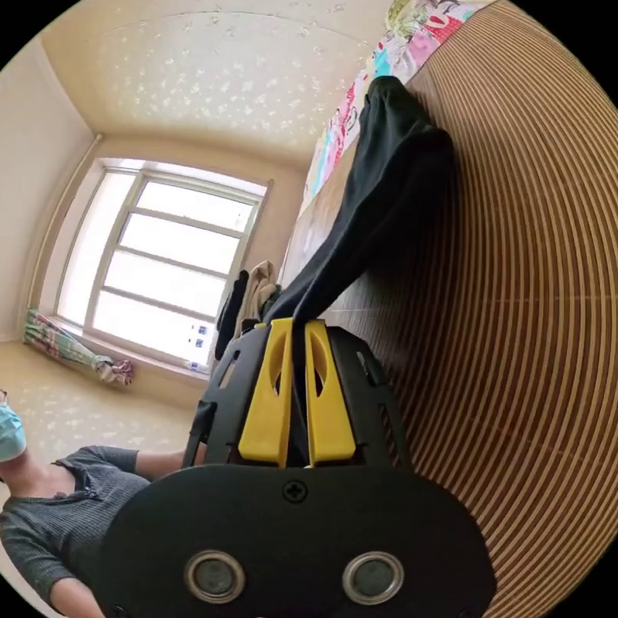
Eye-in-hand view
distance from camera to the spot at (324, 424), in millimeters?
64 mm

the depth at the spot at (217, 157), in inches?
60.2 in

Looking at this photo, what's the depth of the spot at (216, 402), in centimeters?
6.8 cm

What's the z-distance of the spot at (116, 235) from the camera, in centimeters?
143.1 cm

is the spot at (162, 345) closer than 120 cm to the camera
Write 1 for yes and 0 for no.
0

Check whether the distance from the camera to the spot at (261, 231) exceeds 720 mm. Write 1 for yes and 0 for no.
1

